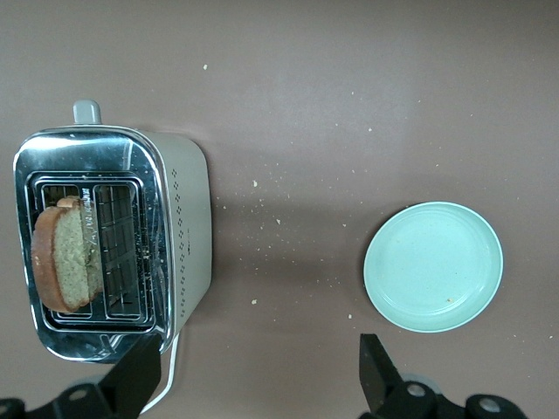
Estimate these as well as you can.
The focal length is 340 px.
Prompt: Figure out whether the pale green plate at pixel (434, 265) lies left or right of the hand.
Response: Right

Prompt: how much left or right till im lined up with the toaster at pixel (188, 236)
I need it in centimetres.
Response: 9.8 centimetres left

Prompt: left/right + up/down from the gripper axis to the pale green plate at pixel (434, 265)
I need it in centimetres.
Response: 23.7 centimetres right / 4.6 centimetres down

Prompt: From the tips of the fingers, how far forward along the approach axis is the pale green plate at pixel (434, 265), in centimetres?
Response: 33.6 centimetres

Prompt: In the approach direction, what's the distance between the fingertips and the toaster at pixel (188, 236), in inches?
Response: 8.9 inches

